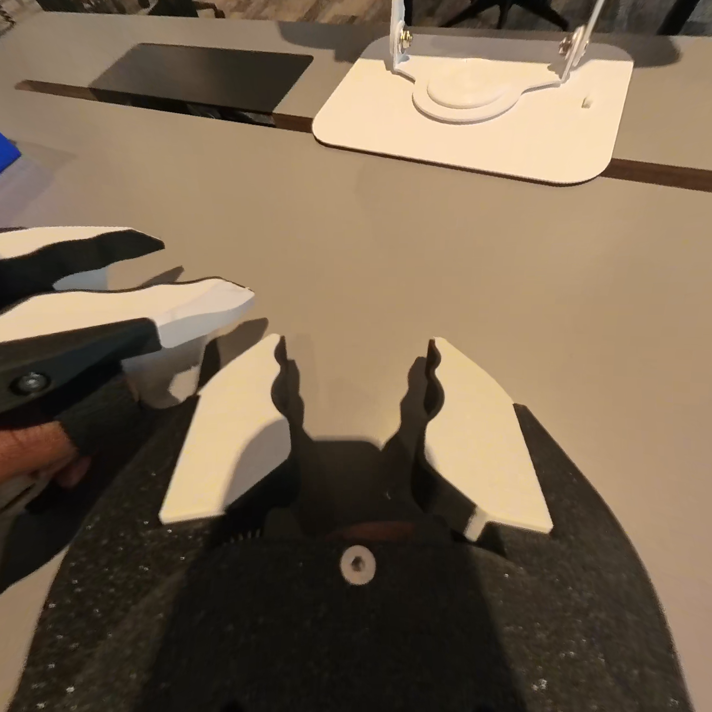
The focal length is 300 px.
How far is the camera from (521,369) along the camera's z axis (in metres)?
0.157

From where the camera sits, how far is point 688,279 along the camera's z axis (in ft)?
0.538

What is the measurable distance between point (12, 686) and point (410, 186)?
342mm

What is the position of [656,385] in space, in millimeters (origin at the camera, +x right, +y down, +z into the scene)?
(146, 15, 145)

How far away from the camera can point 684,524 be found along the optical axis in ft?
0.404

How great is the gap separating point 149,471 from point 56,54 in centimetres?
63.8

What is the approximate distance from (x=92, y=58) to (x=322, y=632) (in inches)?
24.48

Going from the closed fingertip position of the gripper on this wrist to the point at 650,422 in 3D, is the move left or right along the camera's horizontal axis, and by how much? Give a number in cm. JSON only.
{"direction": "right", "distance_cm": 13.8}

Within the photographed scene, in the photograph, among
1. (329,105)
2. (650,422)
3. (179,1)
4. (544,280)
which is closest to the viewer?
(650,422)

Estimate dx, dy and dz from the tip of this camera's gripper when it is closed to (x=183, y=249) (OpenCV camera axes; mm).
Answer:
(-129, -69, 81)

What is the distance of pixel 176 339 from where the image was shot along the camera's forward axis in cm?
12.3

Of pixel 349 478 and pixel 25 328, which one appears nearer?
pixel 25 328

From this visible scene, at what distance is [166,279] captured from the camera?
0.702 ft

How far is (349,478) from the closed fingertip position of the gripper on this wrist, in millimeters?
71

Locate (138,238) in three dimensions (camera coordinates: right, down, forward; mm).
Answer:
(-126, -68, 172)

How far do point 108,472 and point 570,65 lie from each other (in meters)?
0.411

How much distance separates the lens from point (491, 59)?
257 mm

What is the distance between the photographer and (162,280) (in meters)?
0.214

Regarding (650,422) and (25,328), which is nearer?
(25,328)

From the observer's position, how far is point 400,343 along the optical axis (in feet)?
0.563

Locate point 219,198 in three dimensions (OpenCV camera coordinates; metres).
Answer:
(-0.110, -0.127, 0.241)

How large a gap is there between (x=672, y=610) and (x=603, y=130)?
27.8 centimetres

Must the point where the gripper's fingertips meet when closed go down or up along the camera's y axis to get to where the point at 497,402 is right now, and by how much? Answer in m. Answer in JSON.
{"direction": "down", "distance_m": 0.024}

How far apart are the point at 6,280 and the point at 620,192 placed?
0.334 meters

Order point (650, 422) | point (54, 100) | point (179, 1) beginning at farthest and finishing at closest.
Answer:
1. point (179, 1)
2. point (54, 100)
3. point (650, 422)

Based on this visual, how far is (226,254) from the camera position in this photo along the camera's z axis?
0.217m

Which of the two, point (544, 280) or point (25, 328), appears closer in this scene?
point (25, 328)
